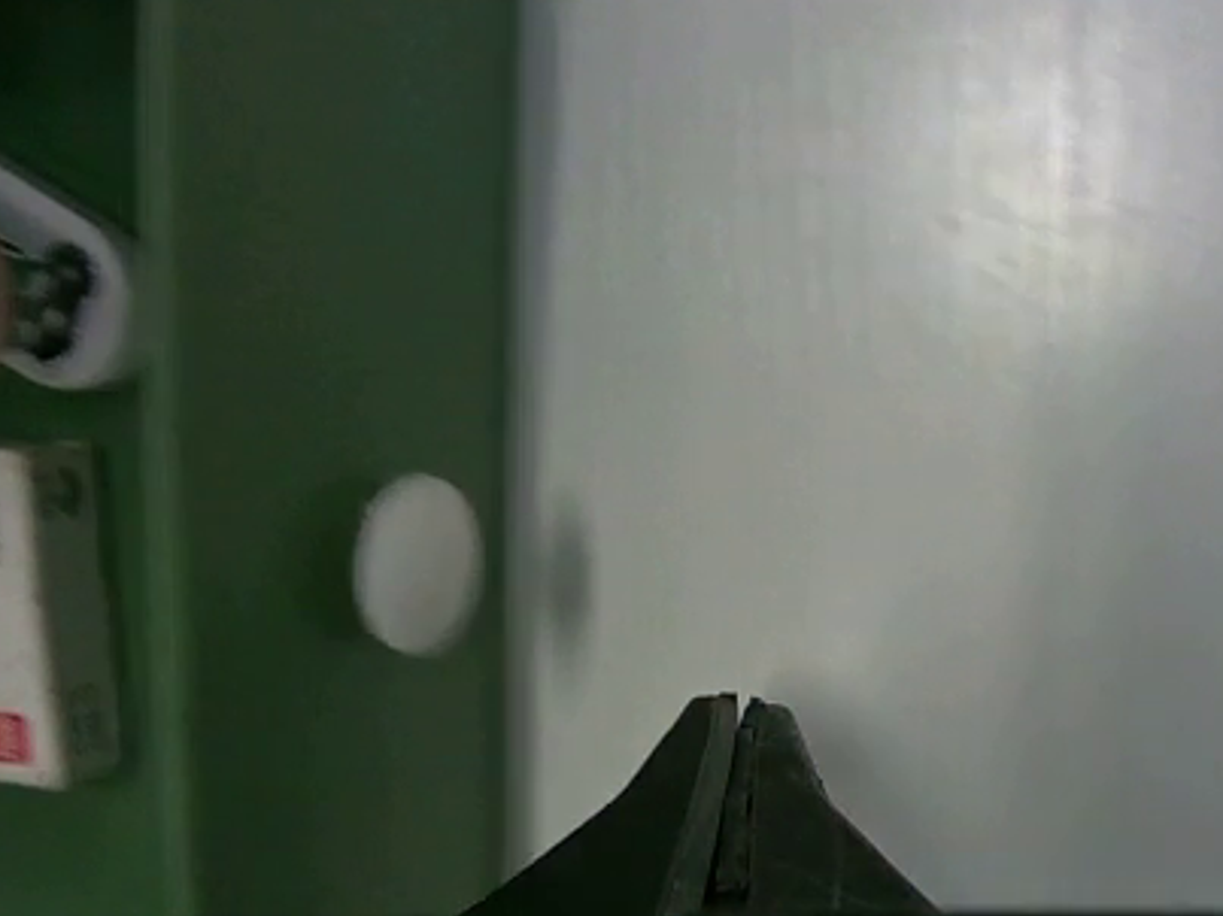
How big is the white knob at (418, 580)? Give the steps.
True size ≈ 2.2 cm
Edge pixels: (418, 474), (418, 653)
Size in the image = 653 − 474 = 179 px
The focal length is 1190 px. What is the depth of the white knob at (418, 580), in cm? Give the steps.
Depth = focal length × true size / size in the image = 1190 × 2.2 / 179 = 14.6 cm
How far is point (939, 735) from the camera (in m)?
0.17
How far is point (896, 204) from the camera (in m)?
0.15
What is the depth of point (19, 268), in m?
0.17
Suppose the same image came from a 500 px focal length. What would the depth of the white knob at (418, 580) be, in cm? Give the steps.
Depth = focal length × true size / size in the image = 500 × 2.2 / 179 = 6.1 cm
